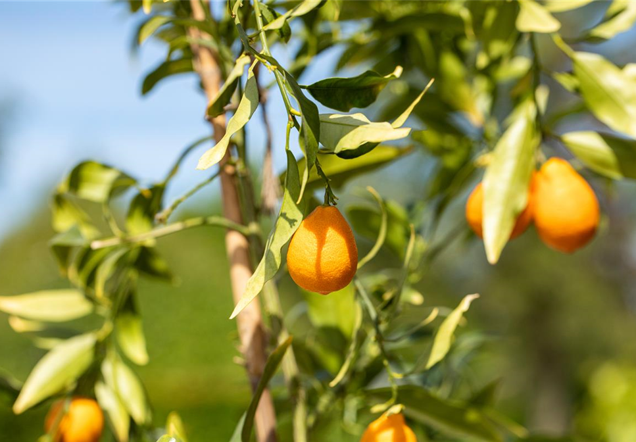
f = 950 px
Longest side of the ripe orange fruit at (564, 206) — how long? I need it in centimeters. -> My estimate is 5.5 cm.
Longest side of the green leaf at (275, 236) — how long? I need it in centimeters. -> My estimate is 6.8 cm.
Identify whichever of the ripe orange fruit at (564, 206) and the green leaf at (275, 236) lies farther from the camera. -> The ripe orange fruit is more distant.
Would the ripe orange fruit at (564, 206) go between two walls 6 cm apart? (Y/N) -> Y.
